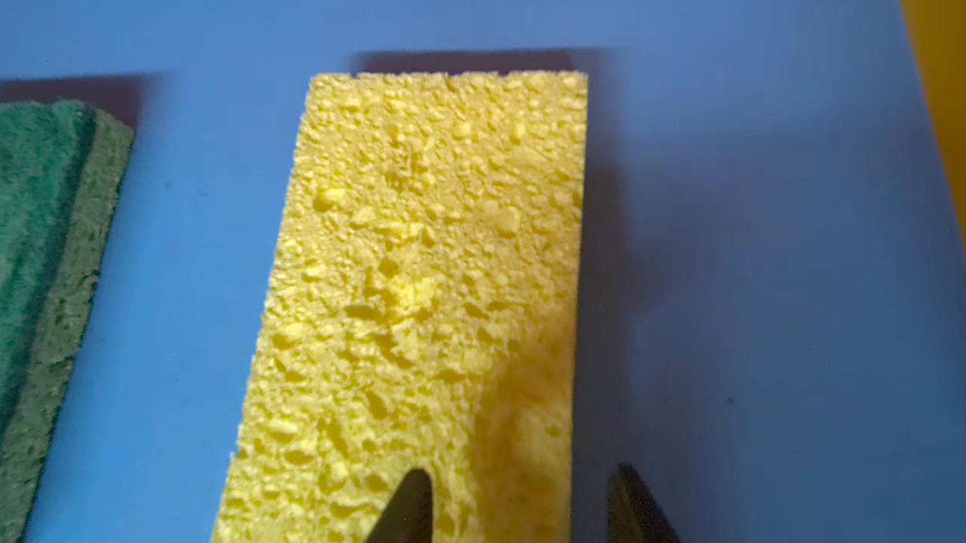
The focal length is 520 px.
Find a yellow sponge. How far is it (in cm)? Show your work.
Position in the image: (422, 277)
Opposite edges: (255, 356), (573, 376)
Apparent span = √((573 − 255)² + (376 − 356)²) = 319 px
Physical span ≈ 7.1 cm
Distance from the camera = focal length × physical span ÷ apparent span = 520 × 7.1 ÷ 319 = 11.6 cm
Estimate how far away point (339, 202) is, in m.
0.125
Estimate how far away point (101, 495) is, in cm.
13.0
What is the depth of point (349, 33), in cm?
16.2
